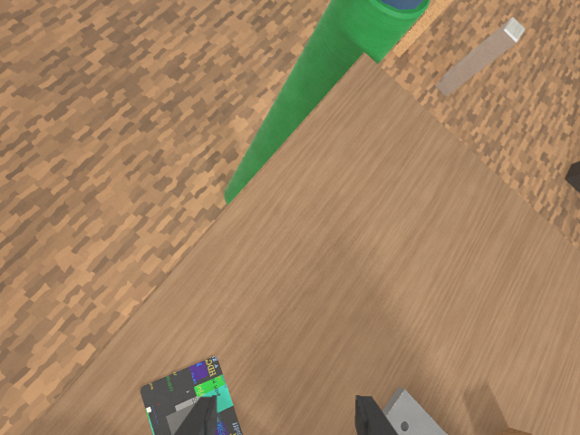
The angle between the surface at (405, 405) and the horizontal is 0°.
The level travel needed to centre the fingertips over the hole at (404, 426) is 15 cm.
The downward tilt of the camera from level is 67°.
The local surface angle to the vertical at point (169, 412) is 90°.
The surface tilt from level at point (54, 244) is 0°.
